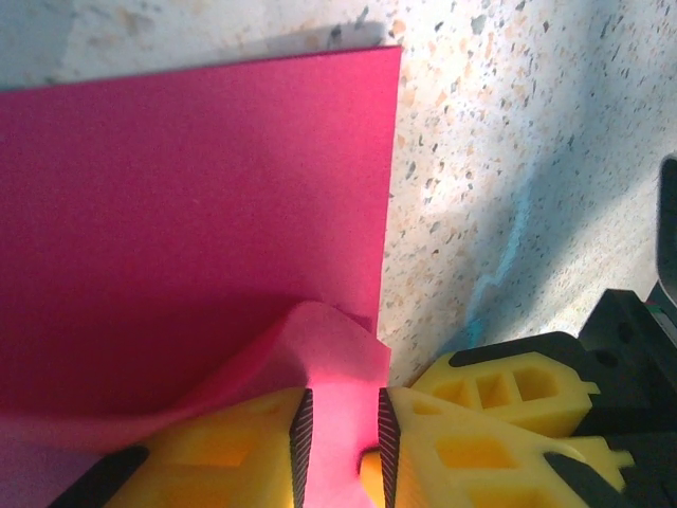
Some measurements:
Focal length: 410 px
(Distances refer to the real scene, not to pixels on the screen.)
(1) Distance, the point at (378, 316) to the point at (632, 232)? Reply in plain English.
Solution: About 24.0 cm apart.
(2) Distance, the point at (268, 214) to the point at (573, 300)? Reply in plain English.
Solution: About 22.3 cm apart.
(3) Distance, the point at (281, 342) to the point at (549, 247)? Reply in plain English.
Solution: About 12.9 cm apart.
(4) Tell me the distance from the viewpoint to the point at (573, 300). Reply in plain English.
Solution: Roughly 23.1 cm from the viewpoint.
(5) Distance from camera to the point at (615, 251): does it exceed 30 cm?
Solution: No.
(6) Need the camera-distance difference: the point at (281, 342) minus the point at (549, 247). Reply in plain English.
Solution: Looks like -8.6 cm.
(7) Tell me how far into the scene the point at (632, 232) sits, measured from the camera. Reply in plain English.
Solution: It's about 25.8 cm away.
